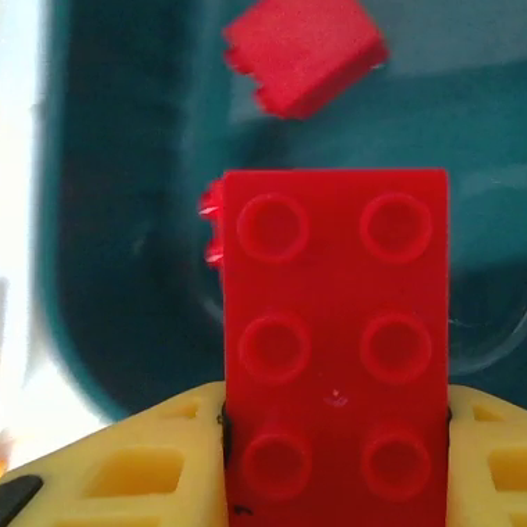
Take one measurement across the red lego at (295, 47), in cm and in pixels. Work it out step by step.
True size: about 3.9 cm
Opposite edges: (255, 78), (358, 1)
Size in the image = sqrt((358 - 255)^2 + (78 - 1)^2) = 129 px
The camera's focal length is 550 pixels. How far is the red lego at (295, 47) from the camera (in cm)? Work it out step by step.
Depth = focal length * true size / size in the image = 550 * 3.9 / 129 = 16.6 cm
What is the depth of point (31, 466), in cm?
6.4
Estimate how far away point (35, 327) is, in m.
0.154
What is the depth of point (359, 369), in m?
0.073
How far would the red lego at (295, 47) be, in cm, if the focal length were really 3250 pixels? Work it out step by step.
Depth = focal length * true size / size in the image = 3250 * 3.9 / 129 = 98.3 cm
